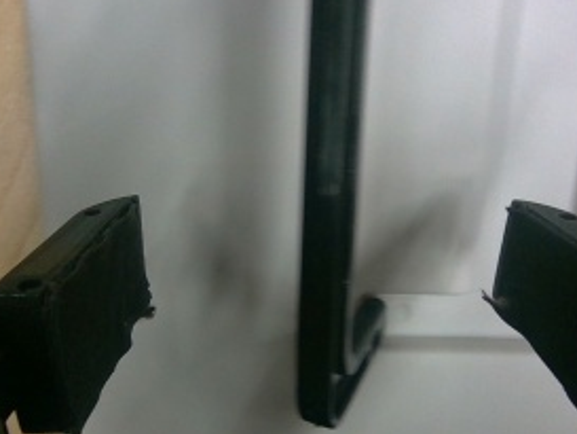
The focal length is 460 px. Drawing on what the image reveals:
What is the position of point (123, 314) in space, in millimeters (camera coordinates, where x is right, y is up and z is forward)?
(-32, -19, 89)

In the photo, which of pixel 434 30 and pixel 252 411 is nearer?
pixel 434 30

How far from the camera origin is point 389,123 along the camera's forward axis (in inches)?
5.37

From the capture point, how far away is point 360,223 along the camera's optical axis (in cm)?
14.3

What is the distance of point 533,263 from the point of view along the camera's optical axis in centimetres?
8.9

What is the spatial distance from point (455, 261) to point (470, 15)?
0.07m

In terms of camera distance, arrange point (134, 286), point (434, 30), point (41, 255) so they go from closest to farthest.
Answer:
1. point (41, 255)
2. point (134, 286)
3. point (434, 30)

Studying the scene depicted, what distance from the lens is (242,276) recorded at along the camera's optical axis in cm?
14.7

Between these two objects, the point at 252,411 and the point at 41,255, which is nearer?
the point at 41,255

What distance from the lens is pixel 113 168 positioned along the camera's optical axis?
0.14 meters

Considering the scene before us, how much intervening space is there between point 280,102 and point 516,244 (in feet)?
0.25

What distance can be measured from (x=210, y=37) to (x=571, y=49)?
104 mm

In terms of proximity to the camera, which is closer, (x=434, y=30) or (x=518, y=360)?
(x=434, y=30)

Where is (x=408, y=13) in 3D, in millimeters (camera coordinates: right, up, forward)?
(34, 58, 129)

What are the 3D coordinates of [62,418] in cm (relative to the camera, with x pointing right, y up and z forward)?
(-3.4, -3.0, 6.9)

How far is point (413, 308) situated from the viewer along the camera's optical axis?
0.485 feet

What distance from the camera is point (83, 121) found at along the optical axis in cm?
13.7

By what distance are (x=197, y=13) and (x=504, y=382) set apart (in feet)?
0.49

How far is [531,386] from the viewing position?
154 mm

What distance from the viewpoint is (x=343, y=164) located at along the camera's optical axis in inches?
3.10

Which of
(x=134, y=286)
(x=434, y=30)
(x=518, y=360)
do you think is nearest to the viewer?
(x=134, y=286)

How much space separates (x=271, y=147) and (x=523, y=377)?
112 mm
